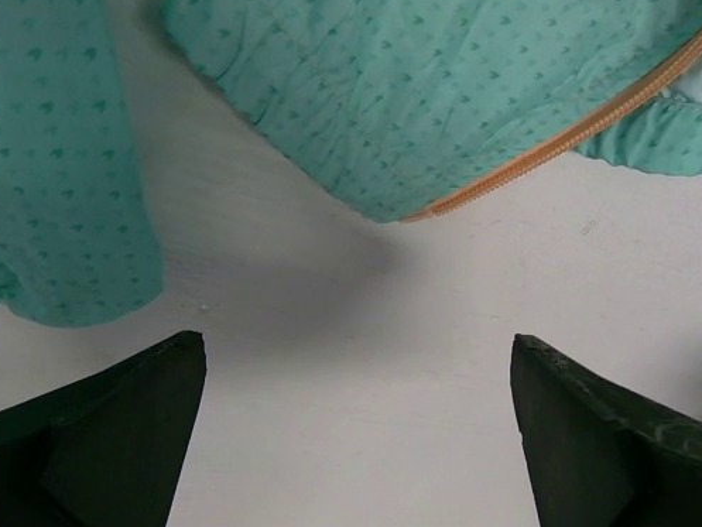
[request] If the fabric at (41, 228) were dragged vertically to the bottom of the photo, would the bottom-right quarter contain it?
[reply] No
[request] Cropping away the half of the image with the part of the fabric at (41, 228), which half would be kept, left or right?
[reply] Right
